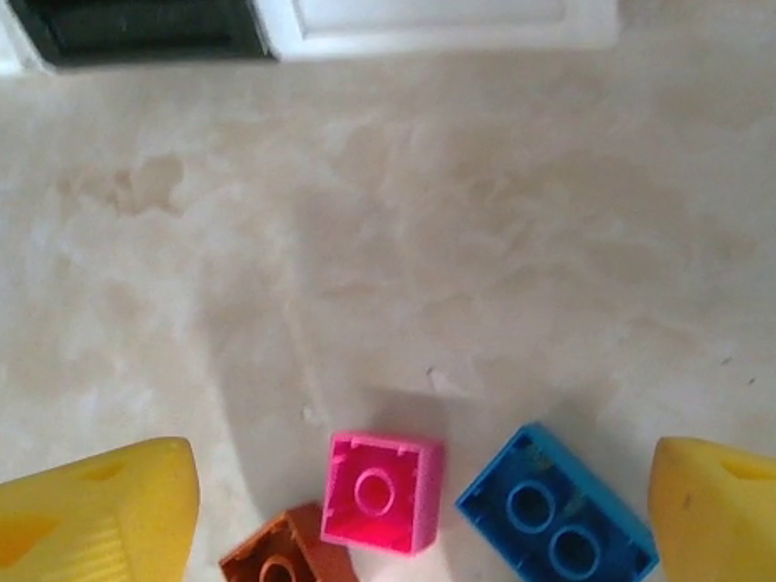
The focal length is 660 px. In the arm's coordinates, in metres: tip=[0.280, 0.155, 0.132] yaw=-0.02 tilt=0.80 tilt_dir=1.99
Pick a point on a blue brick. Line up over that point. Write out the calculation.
Blue brick: pixel (557, 517)
Where the gripper would land: (578, 428)
Offset right in the picture: about -0.004 m
Offset up in the picture: about -0.023 m
Picture right, in the arm's axes = (cos(yaw), sin(yaw)) = (cos(-0.02), sin(-0.02)) = (1.000, -0.020)
Picture up, in the arm's axes = (-sin(yaw), cos(yaw)) = (0.020, 1.000)
Move = offset right * picture right + offset up * picture up = -0.004 * (1.000, -0.020) + (-0.023) * (0.020, 1.000) = (-0.004, -0.023) m
Target = tip + move = (0.280, 0.155) + (-0.004, -0.023) = (0.276, 0.132) m
Distance to move = sqrt((-0.004)^2 + (-0.023)^2) = 0.023 m
Already lined up (within 0.02 m)? 0.023 >= 0.02, so no
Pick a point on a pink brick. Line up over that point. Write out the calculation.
Pink brick: pixel (378, 492)
Where the gripper would land: (578, 428)
Offset right in the picture: about -0.058 m
Offset up in the picture: about -0.019 m
Picture right, in the arm's axes = (cos(yaw), sin(yaw)) = (cos(-0.02), sin(-0.02)) = (1.000, -0.020)
Picture up, in the arm's axes = (-sin(yaw), cos(yaw)) = (0.020, 1.000)
Move = offset right * picture right + offset up * picture up = -0.058 * (1.000, -0.020) + (-0.019) * (0.020, 1.000) = (-0.058, -0.018) m
Target = tip + move = (0.280, 0.155) + (-0.058, -0.018) = (0.222, 0.137) m
Distance to move = sqrt((-0.058)^2 + (-0.018)^2) = 0.061 m
Already lined up (within 0.02 m)? 0.061 >= 0.02, so no
